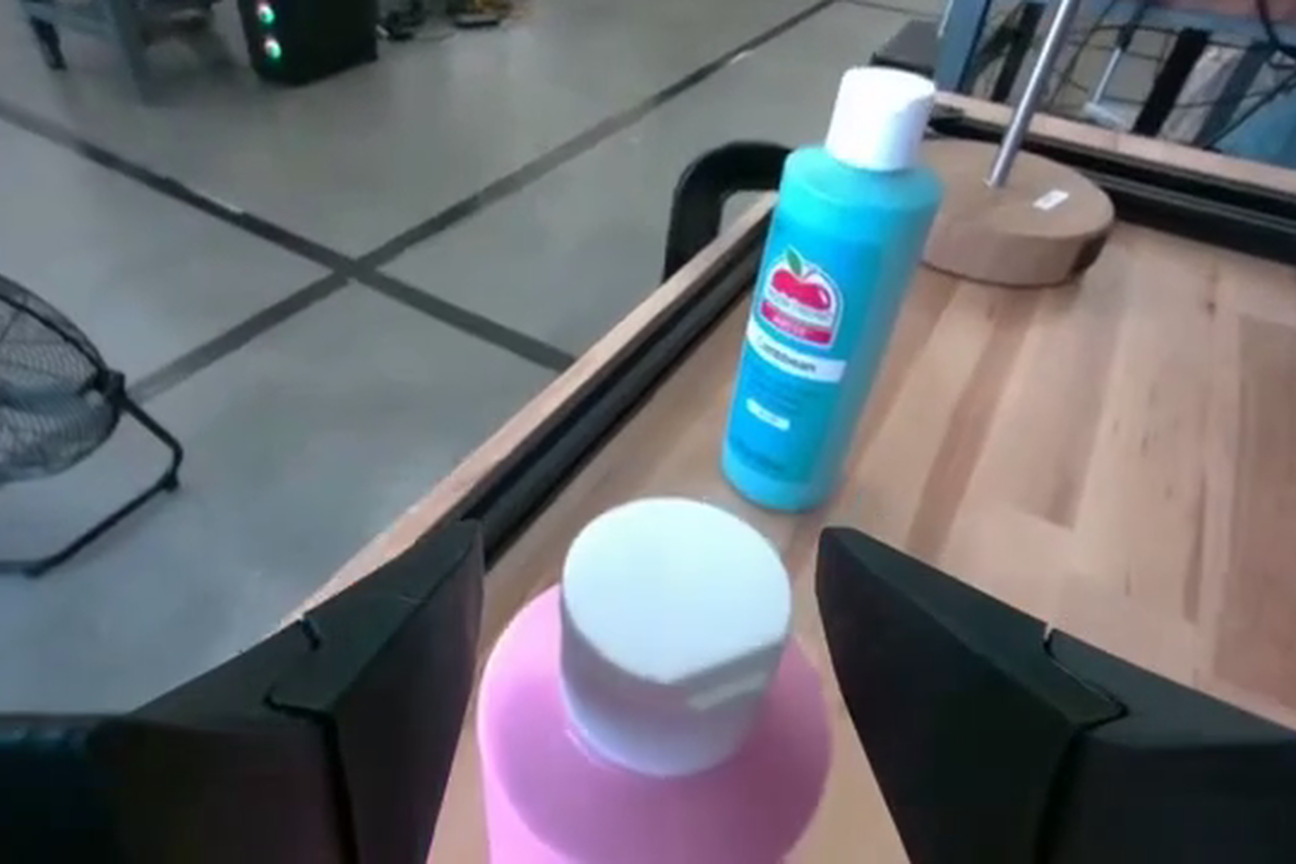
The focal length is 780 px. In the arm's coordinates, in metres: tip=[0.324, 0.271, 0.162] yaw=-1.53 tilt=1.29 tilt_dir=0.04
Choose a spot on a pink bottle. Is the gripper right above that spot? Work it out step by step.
Pink bottle: pixel (649, 723)
Spot straight below the gripper: (664, 574)
Gap right in the image ≈ -0.003 m
Gap up in the image ≈ -0.026 m
Image right, in the arm's axes = (cos(yaw), sin(yaw)) = (cos(-1.53), sin(-1.53)) = (0.041, -0.999)
Image up, in the arm's axes = (-sin(yaw), cos(yaw)) = (0.999, 0.041)
Move = gap right × image right + gap up × image up = -0.003 × (0.041, -0.999) + (-0.026) × (0.999, 0.041) = (-0.026, 0.002) m
New position = tip + move = (0.324, 0.271) + (-0.026, 0.002) = (0.298, 0.273) m
Length of the move = √((-0.026)² + 0.002²) = 0.026 m
Lined up (within 0.02 m)? 0.026 ≥ 0.02, so no
